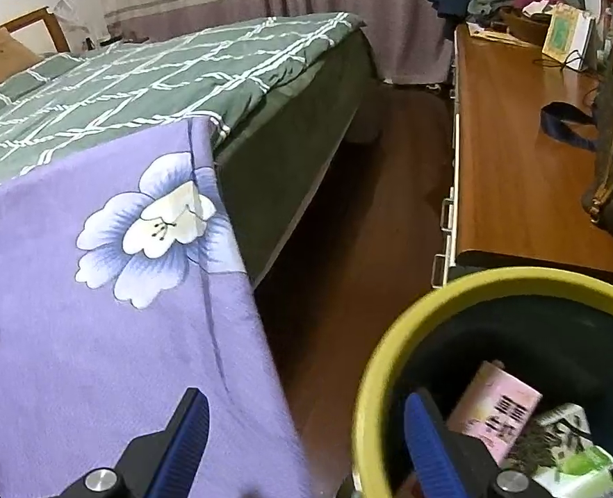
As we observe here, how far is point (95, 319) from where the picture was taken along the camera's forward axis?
20.6cm

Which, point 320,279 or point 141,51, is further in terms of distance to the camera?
point 141,51

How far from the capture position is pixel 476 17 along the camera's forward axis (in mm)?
1603

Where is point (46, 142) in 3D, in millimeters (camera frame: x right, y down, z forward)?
(-737, -325, 1036)

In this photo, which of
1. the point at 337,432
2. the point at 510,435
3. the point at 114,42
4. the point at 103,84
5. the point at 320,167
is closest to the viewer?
the point at 510,435

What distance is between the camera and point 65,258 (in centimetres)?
25.1

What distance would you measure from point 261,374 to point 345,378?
979 millimetres

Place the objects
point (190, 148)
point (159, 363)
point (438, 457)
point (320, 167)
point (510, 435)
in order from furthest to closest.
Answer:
1. point (320, 167)
2. point (190, 148)
3. point (510, 435)
4. point (159, 363)
5. point (438, 457)

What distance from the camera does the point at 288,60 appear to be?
4.089ft

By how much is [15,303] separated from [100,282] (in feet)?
0.22

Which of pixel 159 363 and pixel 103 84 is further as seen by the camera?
pixel 103 84

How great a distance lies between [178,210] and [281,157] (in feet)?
2.80

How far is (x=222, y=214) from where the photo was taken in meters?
0.25

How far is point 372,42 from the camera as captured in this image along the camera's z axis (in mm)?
2500

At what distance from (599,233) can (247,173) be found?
2.321 ft

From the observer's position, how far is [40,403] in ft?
0.55

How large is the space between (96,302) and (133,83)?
53.74 inches

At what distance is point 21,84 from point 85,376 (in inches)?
96.16

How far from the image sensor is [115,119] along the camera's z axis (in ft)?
3.38

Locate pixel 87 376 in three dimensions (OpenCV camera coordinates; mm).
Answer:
(-104, 58, 177)

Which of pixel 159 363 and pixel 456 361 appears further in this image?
pixel 456 361

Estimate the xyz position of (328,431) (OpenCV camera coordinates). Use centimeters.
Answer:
(5.4, 44.3, 97.1)

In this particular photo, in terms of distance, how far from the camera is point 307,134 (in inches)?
48.85
